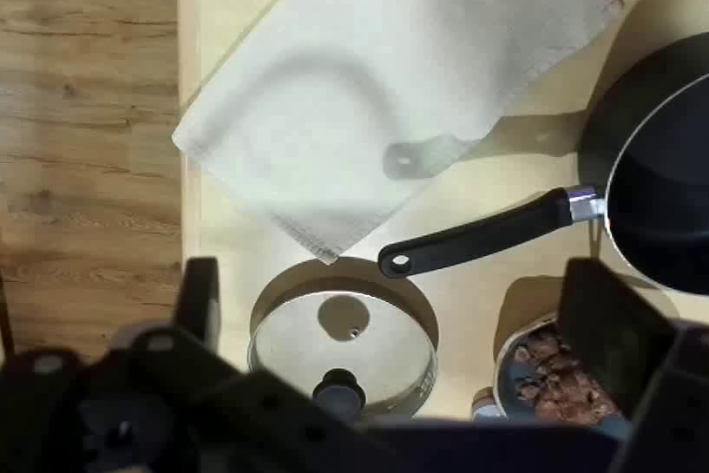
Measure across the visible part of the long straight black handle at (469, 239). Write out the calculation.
Real size ≈ 16.7 cm
Edge pixels: (381, 269), (570, 205)
Apparent size = √((570 − 381)² + (269 − 205)²) = 200 px
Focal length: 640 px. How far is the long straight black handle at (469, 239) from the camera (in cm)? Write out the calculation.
Distance from the camera = focal length × real size / apparent size = 640 × 16.7 / 200 = 53.4 cm
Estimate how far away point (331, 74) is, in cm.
56.4
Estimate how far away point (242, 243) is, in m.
0.656
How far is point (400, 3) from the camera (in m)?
0.532
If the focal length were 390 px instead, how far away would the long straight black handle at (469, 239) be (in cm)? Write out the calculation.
Distance from the camera = focal length × real size / apparent size = 390 × 16.7 / 200 = 32.6 cm
